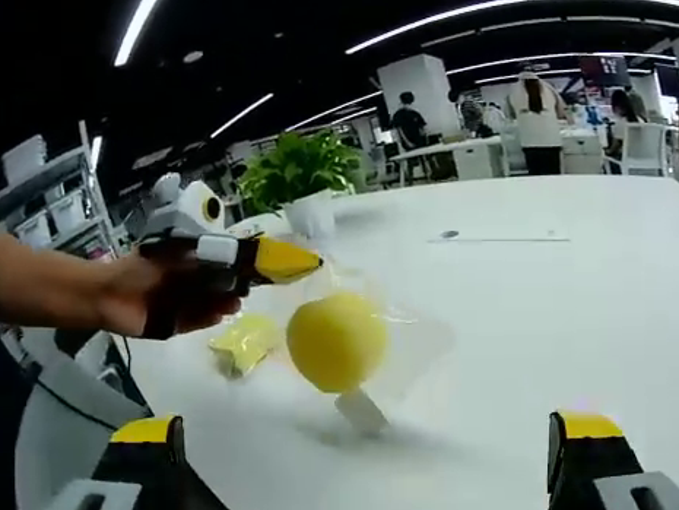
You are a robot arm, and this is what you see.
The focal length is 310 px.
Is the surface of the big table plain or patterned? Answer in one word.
Plain

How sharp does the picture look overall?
The picture is rather soft and a bit blurry.

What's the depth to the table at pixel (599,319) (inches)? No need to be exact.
Approx. 10 inches.

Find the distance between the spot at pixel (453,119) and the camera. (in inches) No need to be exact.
Approx. 191 inches.

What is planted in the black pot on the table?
The pot is white; it holds a leafy green plant.

